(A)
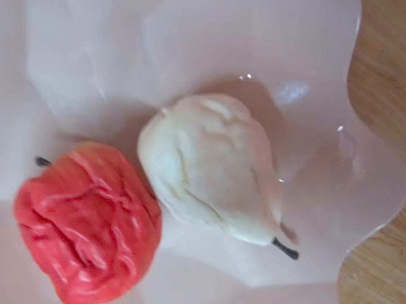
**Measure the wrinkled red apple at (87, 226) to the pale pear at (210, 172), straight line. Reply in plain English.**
The segment joining the wrinkled red apple at (87, 226) and the pale pear at (210, 172) has a length of 6.0 cm.

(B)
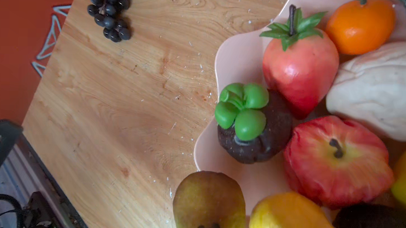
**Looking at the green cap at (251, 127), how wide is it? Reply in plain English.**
The breadth of the green cap at (251, 127) is about 3.5 cm.

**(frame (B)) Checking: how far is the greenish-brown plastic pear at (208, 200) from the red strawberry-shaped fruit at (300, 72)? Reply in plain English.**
The straight-line distance between the greenish-brown plastic pear at (208, 200) and the red strawberry-shaped fruit at (300, 72) is 10.6 cm.

